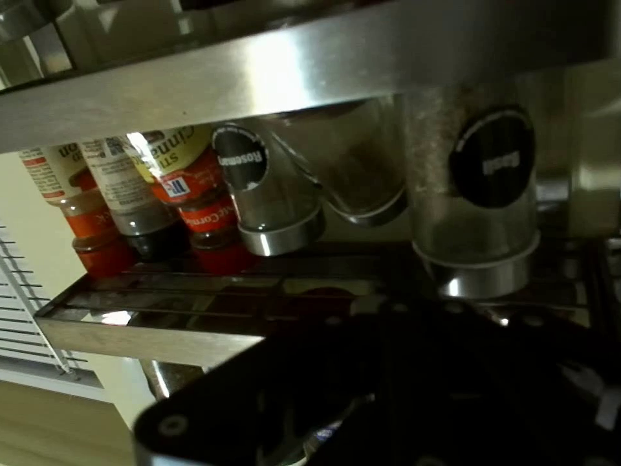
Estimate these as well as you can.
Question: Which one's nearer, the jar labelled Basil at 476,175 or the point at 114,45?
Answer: the jar labelled Basil at 476,175

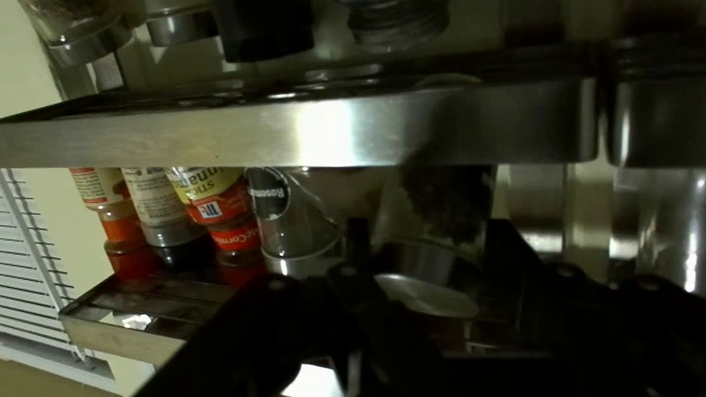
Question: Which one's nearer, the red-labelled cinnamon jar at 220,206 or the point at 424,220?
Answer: the point at 424,220

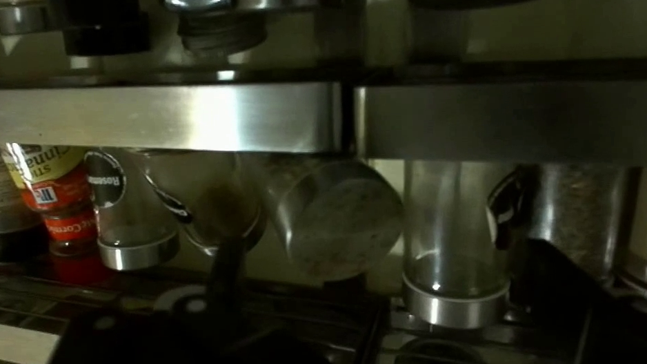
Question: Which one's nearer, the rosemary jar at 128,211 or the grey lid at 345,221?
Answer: the grey lid

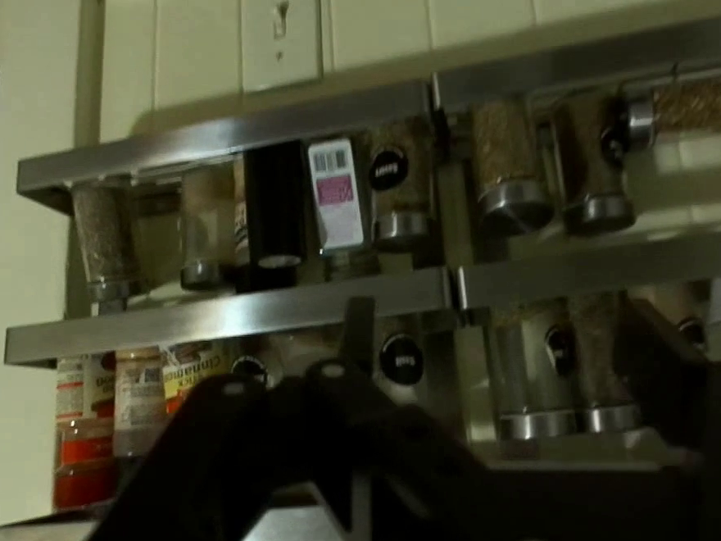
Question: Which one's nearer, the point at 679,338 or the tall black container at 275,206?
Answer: the point at 679,338

